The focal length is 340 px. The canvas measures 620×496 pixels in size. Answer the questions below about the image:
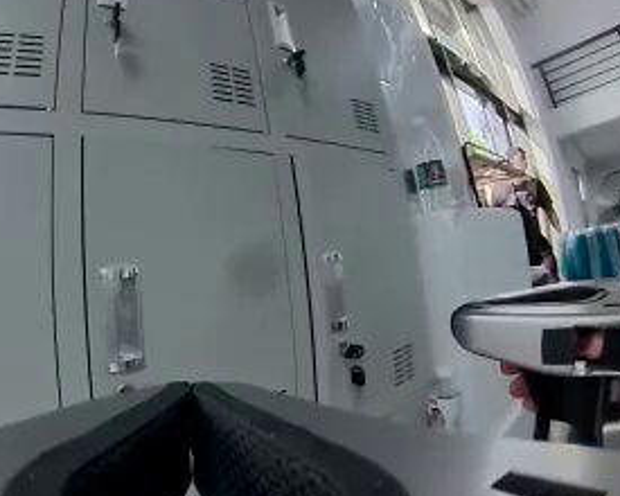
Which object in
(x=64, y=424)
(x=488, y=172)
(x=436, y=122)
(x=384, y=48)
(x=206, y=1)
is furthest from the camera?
(x=488, y=172)

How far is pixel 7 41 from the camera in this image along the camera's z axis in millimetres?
228

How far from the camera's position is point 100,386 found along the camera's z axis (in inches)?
10.88

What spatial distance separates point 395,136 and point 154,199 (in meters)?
0.52

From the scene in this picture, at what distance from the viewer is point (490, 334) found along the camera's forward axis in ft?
0.67

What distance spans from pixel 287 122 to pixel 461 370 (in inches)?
21.61

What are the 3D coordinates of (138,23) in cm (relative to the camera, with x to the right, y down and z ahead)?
(-19.9, -29.2, 34.1)

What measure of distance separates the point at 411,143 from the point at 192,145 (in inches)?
23.09

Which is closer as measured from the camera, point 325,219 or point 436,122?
point 325,219

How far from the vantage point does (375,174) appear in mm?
616

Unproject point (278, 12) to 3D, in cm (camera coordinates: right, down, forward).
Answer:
(-2.9, -40.8, 52.4)

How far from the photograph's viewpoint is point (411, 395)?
0.62 meters

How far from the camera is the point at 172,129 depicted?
0.36 metres

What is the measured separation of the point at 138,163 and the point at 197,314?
0.18 m

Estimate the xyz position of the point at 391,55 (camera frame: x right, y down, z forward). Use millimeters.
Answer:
(240, -497, 862)

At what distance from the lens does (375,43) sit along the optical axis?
81.7 centimetres

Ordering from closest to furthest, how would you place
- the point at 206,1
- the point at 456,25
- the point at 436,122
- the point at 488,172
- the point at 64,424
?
the point at 64,424, the point at 206,1, the point at 436,122, the point at 488,172, the point at 456,25

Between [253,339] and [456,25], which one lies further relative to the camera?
[456,25]

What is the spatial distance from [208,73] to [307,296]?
331mm

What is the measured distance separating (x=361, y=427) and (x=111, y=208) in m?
0.31

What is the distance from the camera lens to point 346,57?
0.63 meters

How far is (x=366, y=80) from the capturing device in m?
0.66
